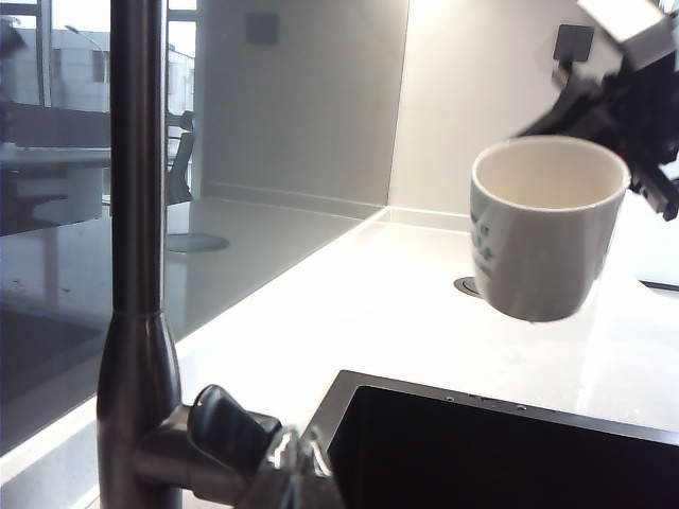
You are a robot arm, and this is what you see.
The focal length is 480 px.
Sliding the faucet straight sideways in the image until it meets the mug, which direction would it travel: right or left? right
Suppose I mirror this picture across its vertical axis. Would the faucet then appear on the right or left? right
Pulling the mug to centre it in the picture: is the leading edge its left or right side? left
